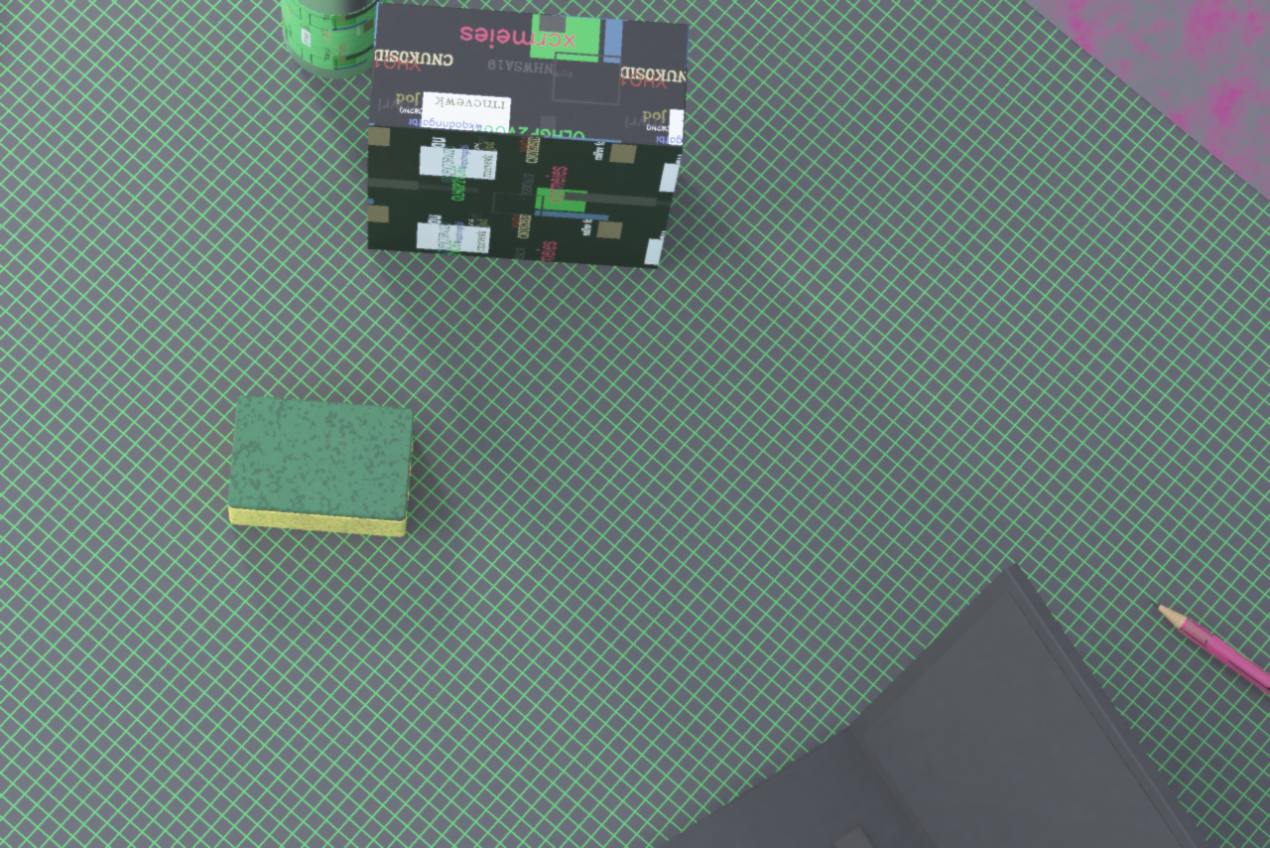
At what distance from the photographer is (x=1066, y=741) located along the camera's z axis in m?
2.128

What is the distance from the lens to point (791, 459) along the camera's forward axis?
7.697ft

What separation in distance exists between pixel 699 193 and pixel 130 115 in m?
0.313

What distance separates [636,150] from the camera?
7.167 ft

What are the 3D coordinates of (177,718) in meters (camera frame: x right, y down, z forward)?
(-0.240, 0.154, 2.288)

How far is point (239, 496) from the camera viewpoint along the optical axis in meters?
2.280

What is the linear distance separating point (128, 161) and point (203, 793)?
0.351 metres

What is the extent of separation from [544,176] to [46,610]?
35.3cm

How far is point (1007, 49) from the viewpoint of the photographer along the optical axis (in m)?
2.417

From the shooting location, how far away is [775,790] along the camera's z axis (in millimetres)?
2285

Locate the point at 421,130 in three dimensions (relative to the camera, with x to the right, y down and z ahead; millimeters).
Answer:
(-106, -146, 2173)

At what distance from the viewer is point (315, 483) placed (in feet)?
7.496

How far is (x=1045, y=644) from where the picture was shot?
2.107 metres

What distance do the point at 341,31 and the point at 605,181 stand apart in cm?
18.5

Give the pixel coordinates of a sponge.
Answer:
[320, 466]
